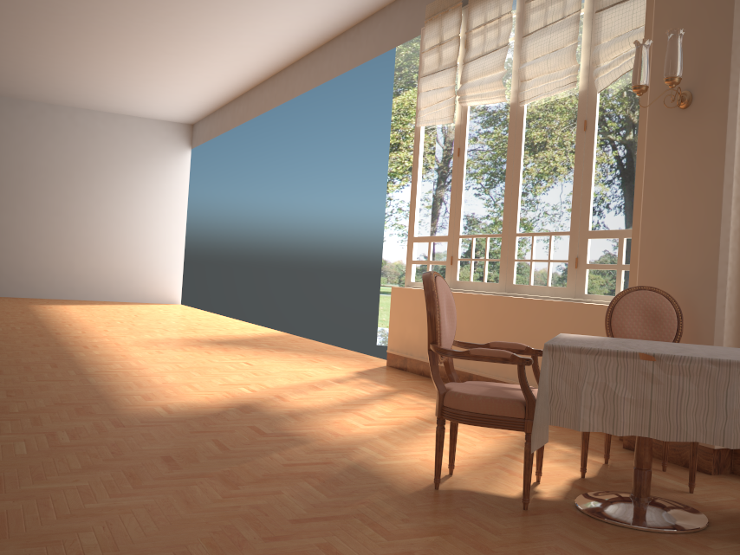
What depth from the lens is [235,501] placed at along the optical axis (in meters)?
2.92

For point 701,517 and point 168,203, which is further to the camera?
point 168,203

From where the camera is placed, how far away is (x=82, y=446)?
143 inches

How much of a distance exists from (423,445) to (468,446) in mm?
254

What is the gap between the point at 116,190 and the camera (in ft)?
53.6

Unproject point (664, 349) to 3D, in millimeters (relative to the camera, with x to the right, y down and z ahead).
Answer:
(1143, 279, 2988)

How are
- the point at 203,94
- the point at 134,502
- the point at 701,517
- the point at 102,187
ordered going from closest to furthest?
the point at 134,502
the point at 701,517
the point at 203,94
the point at 102,187

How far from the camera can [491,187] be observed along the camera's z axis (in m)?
6.57

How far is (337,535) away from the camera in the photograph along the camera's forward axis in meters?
2.62

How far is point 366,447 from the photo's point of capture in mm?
3998

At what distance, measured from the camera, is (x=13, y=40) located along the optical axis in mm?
11203

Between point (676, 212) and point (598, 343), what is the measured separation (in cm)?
144

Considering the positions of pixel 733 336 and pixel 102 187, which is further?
pixel 102 187

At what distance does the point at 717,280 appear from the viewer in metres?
3.90

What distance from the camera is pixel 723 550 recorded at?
2.73 metres

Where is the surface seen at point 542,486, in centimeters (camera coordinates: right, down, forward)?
(77, 93, 345)

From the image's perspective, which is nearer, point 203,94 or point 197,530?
point 197,530

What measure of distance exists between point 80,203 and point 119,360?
403 inches

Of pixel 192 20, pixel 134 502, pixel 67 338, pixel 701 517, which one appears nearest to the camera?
pixel 134 502

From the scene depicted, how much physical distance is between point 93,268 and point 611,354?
15.0 meters

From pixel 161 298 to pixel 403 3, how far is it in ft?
34.0

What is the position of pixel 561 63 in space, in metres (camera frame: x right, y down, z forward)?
(1.43, -1.60, 5.73)

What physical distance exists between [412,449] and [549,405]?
4.21 ft
